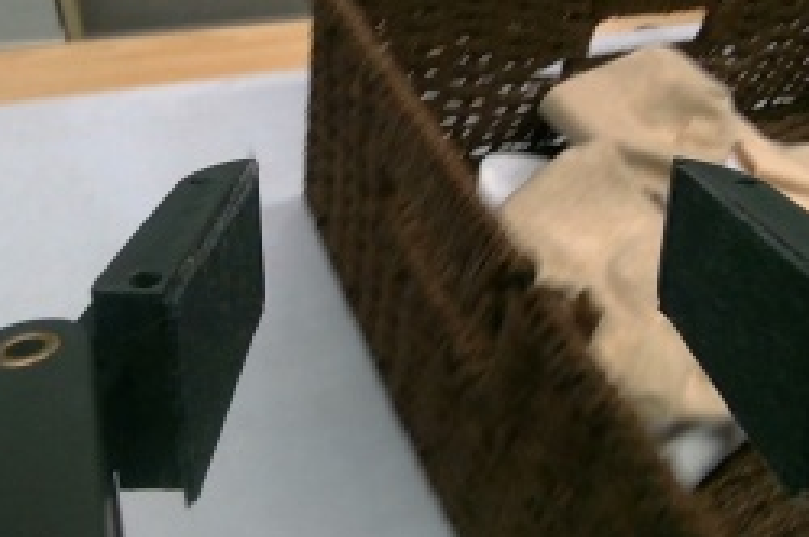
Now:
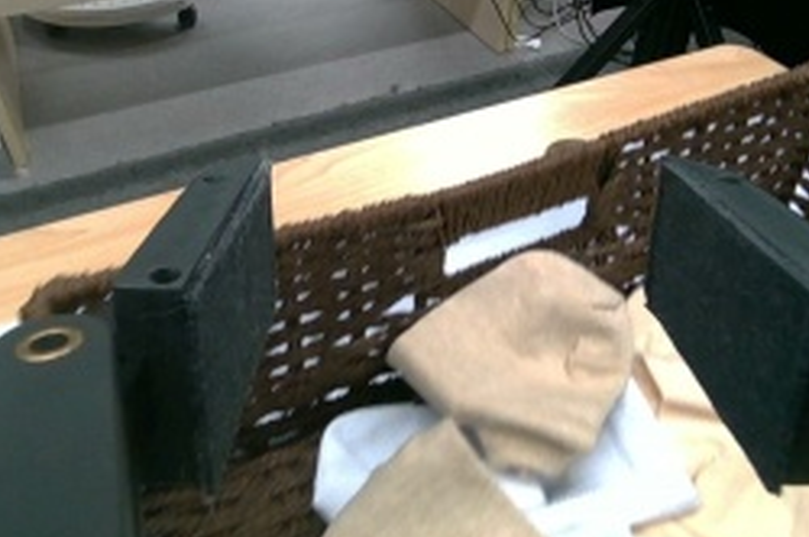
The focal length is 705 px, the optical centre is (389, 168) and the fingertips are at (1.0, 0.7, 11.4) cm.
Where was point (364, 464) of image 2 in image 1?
[513, 187]
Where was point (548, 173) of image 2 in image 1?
out of view
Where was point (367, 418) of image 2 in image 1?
[513, 160]
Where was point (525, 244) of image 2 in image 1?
[653, 44]
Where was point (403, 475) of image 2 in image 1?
[564, 168]
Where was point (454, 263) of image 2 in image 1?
[596, 48]
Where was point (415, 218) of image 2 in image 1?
out of view
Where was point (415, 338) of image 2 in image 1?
[566, 89]
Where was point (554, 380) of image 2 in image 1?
[670, 144]
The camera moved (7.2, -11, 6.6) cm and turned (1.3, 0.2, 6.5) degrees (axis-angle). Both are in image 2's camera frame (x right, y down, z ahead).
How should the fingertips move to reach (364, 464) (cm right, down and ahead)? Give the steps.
In image 1: (513, 187)
Lens distortion: small
Corrected for the turn = (513, 187) rotated by (-1.3, -0.2, -6.5) degrees = (513, 189)
Disparity in y = 189 - 464 = -275 px
Pixels from centre = 189 - 168 = 21 px
Depth = (focal length * move down - pixels from centre * move ahead) / disparity = (705 * (-11) - 21 * 6.6) / (-275) = (-7755 - 138.6) / (-275) = -7893.6 / (-275) = 28.7 cm
Right of the camera = (x - centre x) * depth / focal length = (364 - 389) * 28.7 / 705 = -1.0 cm
Down from the camera = (y - centre y) * depth / focal length = (464 - 168) * 28.7 / 705 = 12.0 cm
From the fingertips = (right, down, depth) - fingertips = (-1.0, 12.0, 28.7) - (1.0, 0.7, 11.4) = (-2.0, 11.3, 17.3) cm
Between the fingers? no
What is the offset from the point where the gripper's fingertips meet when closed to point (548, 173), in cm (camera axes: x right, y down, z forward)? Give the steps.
In image 1: out of view, so can't triangulate
Depth: about 29.6 cm
Right of the camera = (x - centre x) * depth / focal length = (548 - 389) * 29.6 / 705 = 6.7 cm
Down from the camera = (y - centre y) * depth / focal length = (173 - 168) * 29.6 / 705 = 0.2 cm
From the fingertips = (right, down, depth) - fingertips = (6.7, 0.2, 29.6) - (1.0, 0.7, 11.4) = (5.7, -0.5, 18.2) cm
Between the fingers? no
